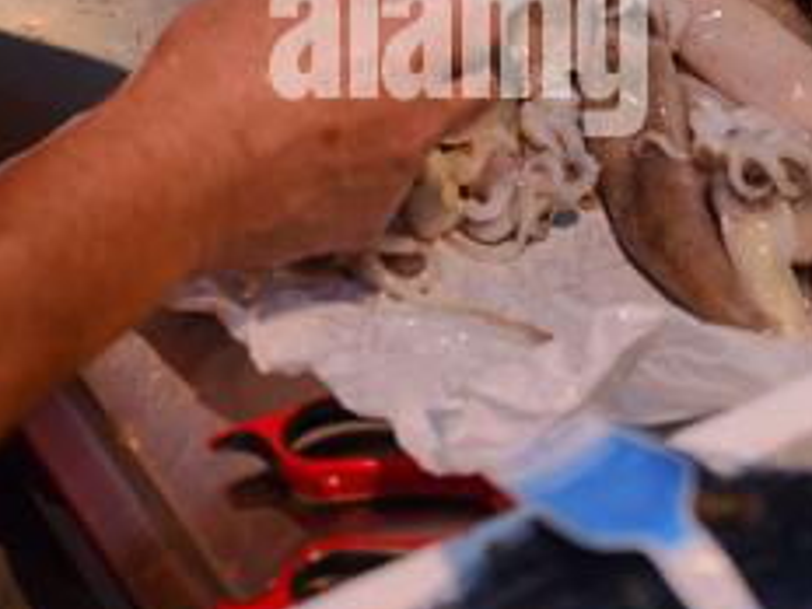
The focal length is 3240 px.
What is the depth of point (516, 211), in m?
1.329
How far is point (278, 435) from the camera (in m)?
1.205
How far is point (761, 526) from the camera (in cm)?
102.6
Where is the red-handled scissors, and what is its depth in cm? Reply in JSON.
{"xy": [341, 481], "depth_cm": 119.1}
